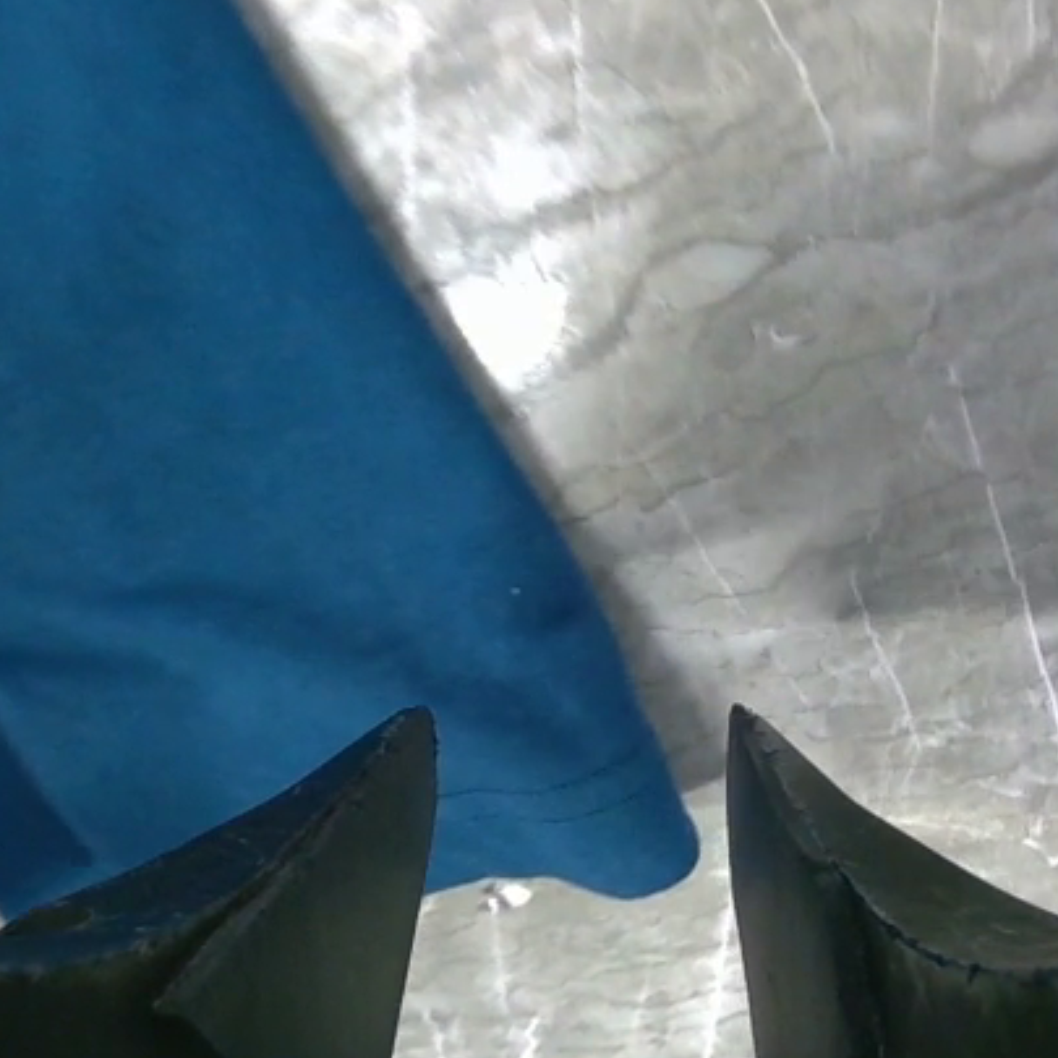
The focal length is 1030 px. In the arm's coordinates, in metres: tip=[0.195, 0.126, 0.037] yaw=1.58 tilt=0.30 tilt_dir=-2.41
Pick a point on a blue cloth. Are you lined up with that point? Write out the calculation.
Blue cloth: pixel (142, 500)
Going straight down, the gripper lands at: (615, 630)
Offset right in the picture ≈ -0.080 m
Offset up in the picture ≈ 0.018 m
Picture right, in the arm's axes = (cos(yaw), sin(yaw)) = (cos(1.58), sin(1.58)) = (-0.009, 1.000)
Picture up, in the arm's axes = (-sin(yaw), cos(yaw)) = (-1.000, -0.009)
Move = offset right × picture right + offset up × picture up = -0.080 × (-0.009, 1.000) + 0.018 × (-1.000, -0.009) = (-0.017, -0.080) m
Goal = tip + move = (0.195, 0.126) + (-0.017, -0.080) = (0.178, 0.046) m
Length of the move = √((-0.017)² + (-0.080)²) = 0.082 m
Lined up (within 0.02 m)? 0.082 ≥ 0.02, so no
